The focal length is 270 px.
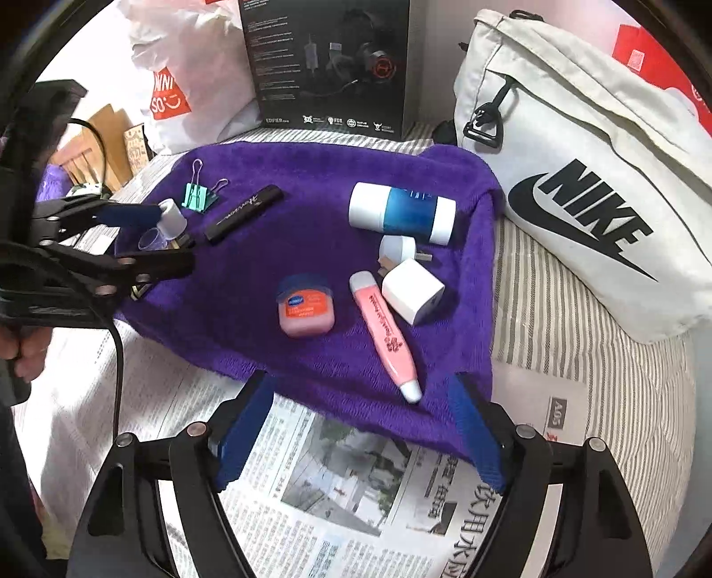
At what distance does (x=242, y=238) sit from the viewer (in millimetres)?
212

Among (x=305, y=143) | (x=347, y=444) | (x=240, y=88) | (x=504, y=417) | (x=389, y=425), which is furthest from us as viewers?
(x=240, y=88)

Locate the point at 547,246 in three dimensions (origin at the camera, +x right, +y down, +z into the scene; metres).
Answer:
(0.162, -0.050, 0.196)

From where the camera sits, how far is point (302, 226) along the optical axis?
21.4cm

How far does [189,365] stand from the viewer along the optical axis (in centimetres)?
16.2

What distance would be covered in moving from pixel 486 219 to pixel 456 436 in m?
0.15

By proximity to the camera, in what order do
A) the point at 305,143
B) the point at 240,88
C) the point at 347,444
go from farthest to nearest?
the point at 240,88 → the point at 305,143 → the point at 347,444

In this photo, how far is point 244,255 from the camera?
20.2 cm

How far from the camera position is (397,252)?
17.2 cm

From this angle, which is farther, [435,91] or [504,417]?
[435,91]

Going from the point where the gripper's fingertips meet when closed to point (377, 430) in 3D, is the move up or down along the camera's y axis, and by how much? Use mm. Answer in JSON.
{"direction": "down", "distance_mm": 27}

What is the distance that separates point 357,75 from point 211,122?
21.3cm

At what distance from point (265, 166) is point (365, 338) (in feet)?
0.69

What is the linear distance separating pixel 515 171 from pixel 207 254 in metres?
0.27

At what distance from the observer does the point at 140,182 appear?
0.30m

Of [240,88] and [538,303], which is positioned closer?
[538,303]

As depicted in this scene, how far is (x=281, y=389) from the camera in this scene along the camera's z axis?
12.2cm

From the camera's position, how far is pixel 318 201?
229mm

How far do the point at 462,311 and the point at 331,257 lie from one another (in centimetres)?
10.0

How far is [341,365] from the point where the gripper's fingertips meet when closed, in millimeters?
32

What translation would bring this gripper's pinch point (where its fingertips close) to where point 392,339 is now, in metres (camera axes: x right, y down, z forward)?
(0.016, -0.016, 0.024)

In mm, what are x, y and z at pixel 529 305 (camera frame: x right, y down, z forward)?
(127, 2, 181)

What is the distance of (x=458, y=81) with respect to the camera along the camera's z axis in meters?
0.22

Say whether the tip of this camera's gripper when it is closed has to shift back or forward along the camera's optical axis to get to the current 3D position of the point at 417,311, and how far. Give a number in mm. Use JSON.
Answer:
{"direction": "forward", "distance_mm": 20}

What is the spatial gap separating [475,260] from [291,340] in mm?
128

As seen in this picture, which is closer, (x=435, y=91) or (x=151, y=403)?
(x=151, y=403)

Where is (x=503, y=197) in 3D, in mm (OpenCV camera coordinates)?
(120, -89, 197)
